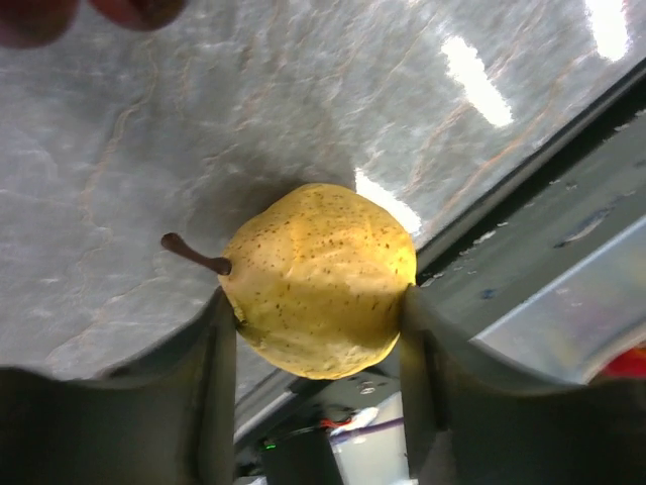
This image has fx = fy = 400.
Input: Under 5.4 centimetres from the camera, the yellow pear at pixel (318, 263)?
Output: No
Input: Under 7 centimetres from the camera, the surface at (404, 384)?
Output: No
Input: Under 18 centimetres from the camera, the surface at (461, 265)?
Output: No
